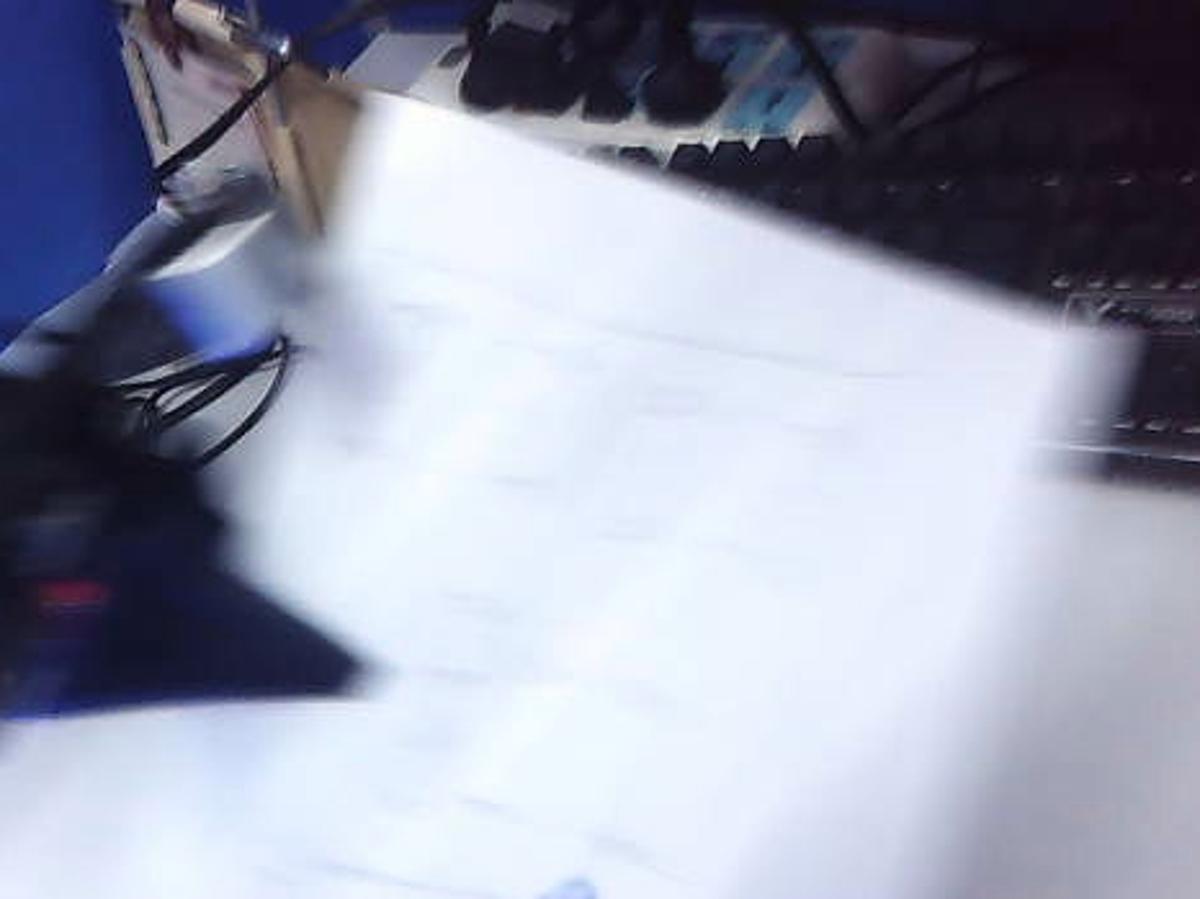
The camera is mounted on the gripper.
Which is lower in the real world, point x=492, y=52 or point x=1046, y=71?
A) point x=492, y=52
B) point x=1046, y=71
B
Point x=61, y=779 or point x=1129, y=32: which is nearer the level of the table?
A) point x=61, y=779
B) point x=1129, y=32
A
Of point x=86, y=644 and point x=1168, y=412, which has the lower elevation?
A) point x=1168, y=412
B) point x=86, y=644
A
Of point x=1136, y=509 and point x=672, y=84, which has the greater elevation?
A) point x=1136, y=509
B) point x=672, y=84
B
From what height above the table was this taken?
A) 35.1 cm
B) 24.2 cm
A
